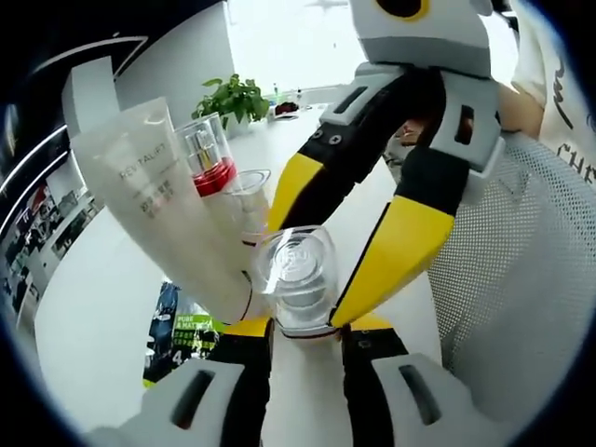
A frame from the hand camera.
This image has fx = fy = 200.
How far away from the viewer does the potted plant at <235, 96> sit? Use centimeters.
72.0 centimeters.

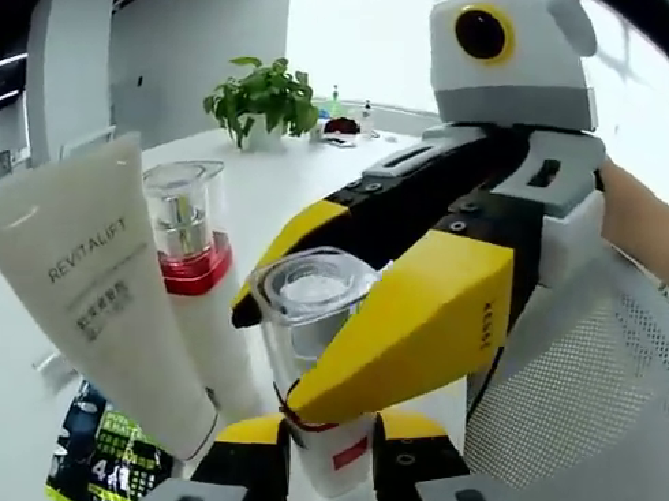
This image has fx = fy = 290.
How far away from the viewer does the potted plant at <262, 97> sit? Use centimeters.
76.6 centimeters.

